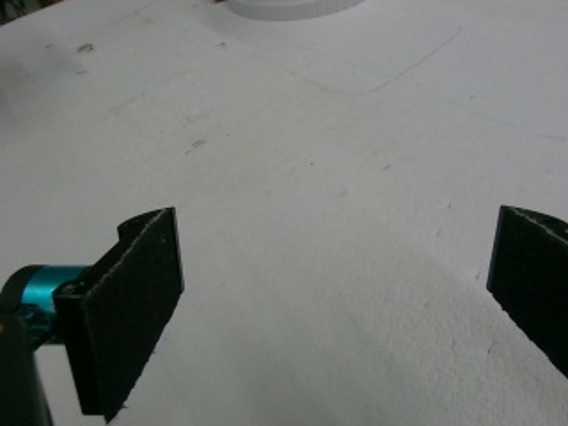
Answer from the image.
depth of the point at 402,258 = 18.2cm.
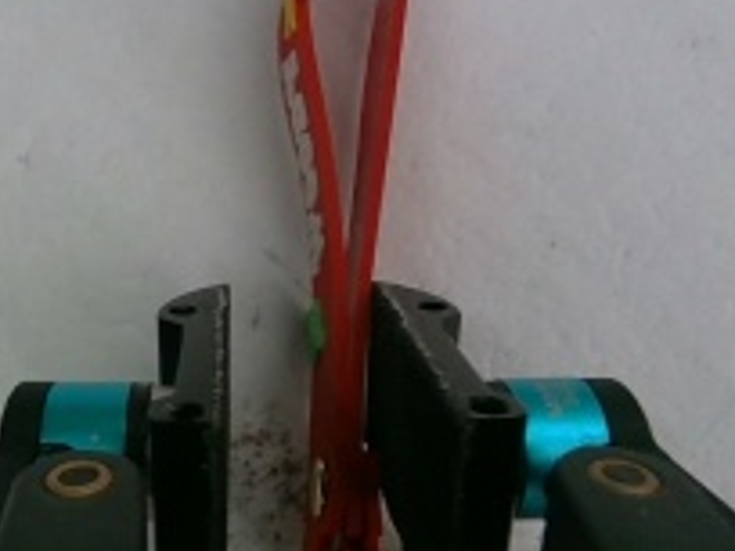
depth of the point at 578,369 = 12.4cm.
